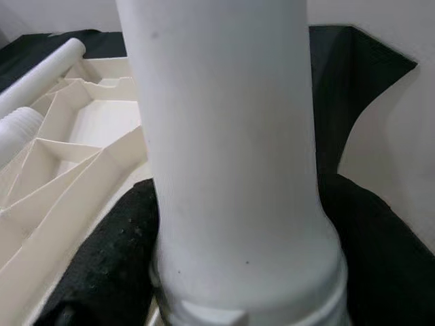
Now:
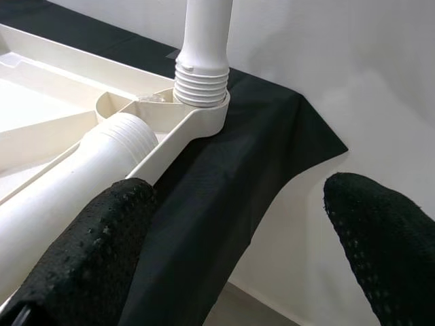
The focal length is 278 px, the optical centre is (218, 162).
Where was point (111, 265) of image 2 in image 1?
on the gripper
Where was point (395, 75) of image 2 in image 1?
out of view
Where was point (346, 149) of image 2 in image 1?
[416, 64]
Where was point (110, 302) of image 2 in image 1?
on the gripper
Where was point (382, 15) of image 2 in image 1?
out of view
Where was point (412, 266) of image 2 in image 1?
on the gripper
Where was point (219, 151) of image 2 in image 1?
hidden
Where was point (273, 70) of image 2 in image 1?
[316, 11]
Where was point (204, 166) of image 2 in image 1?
hidden
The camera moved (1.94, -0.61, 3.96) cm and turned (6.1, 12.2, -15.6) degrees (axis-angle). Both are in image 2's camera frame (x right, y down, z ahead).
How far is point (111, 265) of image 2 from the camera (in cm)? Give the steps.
Match in image 1: it moves with the camera, so can't triangulate
Depth by eye ≈ 6.6 cm
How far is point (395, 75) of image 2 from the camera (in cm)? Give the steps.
Match in image 1: out of view, so can't triangulate
Depth by eye ≈ 32.4 cm
